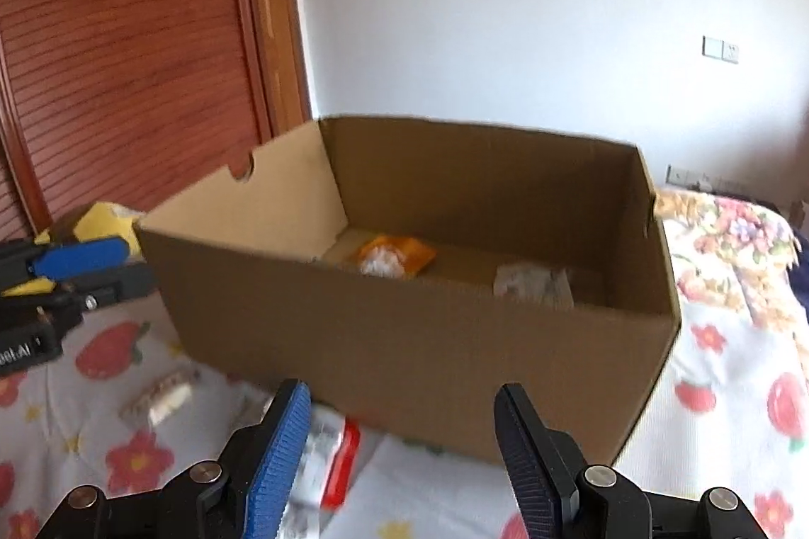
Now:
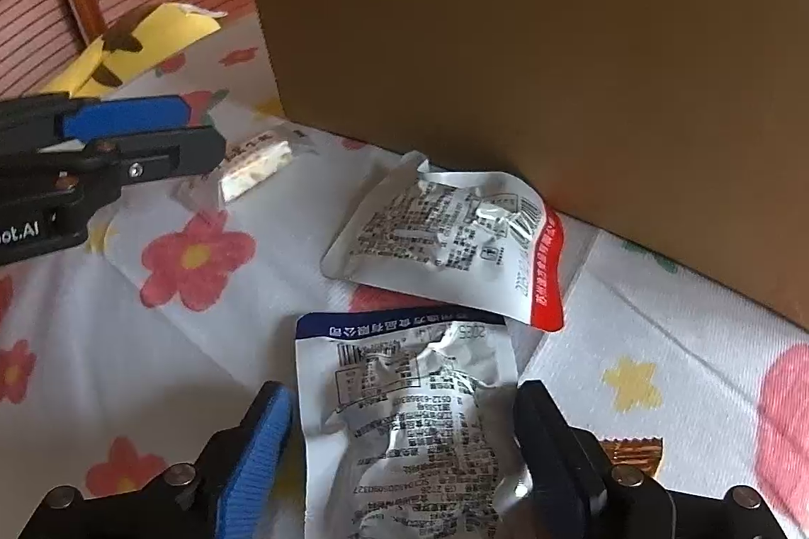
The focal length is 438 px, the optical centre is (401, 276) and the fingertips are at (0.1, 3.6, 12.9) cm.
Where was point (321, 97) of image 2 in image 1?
[210, 338]
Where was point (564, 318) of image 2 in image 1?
[349, 499]
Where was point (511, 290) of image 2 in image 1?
[308, 487]
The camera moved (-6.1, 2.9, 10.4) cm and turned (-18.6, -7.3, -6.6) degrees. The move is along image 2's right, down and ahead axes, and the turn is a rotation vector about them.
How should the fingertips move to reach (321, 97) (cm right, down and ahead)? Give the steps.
Same point in image 1: (210, 338)
Lens distortion: too large to triangulate
Depth by eye ≈ 19.7 cm
Right of the camera ≈ -3.9 cm
Down from the camera ≈ -8.7 cm
From the fingertips = (right, down, depth) - fingertips = (-3.9, -8.7, 19.7) - (0.1, 3.6, 12.9) = (-4.0, -12.3, 6.8) cm
Would closing now pinch that exact spot? no
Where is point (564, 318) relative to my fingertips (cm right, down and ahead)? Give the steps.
Same point in image 1: (349, 499)
Lens distortion: too large to triangulate
Depth by eye ≈ 13.3 cm
Right of the camera ≈ 5.2 cm
Down from the camera ≈ 1.3 cm
From the fingertips = (right, down, depth) - fingertips = (5.2, 1.3, 13.3) - (0.1, 3.6, 12.9) = (5.1, -2.3, 0.4) cm
Would closing now pinch that exact spot? no
